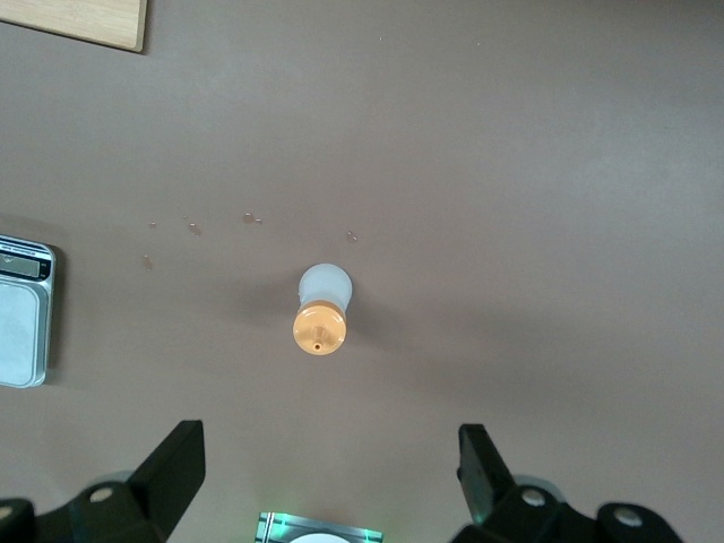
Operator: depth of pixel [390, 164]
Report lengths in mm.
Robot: 558 mm
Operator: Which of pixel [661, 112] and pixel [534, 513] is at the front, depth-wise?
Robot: Pixel [534, 513]
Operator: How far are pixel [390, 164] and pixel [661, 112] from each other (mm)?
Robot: 348 mm
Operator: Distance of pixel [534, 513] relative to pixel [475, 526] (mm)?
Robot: 18 mm
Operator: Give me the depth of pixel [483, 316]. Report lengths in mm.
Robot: 606 mm
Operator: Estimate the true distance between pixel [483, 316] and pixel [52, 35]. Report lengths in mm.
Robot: 643 mm
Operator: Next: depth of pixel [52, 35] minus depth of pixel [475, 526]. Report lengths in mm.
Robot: 428 mm
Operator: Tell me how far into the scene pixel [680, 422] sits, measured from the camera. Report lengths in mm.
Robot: 648 mm
